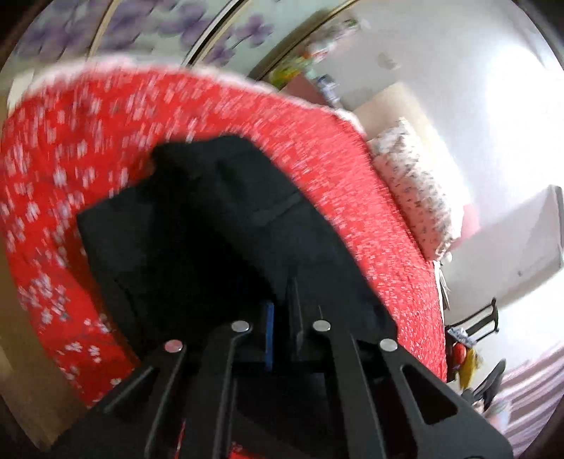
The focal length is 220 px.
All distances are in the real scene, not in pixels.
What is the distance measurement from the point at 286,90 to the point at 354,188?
4.340ft

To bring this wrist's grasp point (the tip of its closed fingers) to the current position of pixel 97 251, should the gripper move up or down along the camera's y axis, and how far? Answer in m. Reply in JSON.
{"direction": "up", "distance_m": 0.022}

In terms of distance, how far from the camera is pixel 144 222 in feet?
0.407

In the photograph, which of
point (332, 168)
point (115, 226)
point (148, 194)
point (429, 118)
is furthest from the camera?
point (429, 118)

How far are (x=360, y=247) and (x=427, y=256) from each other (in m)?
0.949

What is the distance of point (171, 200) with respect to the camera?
0.451ft

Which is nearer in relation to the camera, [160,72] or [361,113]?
[160,72]

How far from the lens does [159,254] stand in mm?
120

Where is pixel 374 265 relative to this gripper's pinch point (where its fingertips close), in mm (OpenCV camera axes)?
(219, 45, 340)

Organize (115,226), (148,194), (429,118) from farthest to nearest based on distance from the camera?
(429,118) → (148,194) → (115,226)

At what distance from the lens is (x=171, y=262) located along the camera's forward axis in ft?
0.402

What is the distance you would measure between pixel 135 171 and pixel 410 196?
121.4 cm

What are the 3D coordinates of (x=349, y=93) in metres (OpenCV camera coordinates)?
(0.605, -1.217, 1.558)

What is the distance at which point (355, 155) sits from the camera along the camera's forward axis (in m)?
0.890

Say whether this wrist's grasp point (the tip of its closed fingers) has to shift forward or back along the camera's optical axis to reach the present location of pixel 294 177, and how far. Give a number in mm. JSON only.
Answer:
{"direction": "forward", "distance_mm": 247}

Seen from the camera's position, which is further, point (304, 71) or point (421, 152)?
point (304, 71)

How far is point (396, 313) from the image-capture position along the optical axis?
0.448 meters

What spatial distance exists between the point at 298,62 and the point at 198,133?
5.908ft

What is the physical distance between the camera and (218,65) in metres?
1.314

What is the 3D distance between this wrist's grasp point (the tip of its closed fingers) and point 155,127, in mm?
192

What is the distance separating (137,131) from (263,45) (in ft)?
6.243

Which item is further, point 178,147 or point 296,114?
point 296,114

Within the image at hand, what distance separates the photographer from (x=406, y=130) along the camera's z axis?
126.2 centimetres

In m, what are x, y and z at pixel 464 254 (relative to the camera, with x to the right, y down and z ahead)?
(1.793, 0.227, 1.548)

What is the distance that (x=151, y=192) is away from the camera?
0.138 meters

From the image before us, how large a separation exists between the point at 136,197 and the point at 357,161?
0.887m

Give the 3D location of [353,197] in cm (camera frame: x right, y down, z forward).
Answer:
(20.0, -9.5, 57.7)
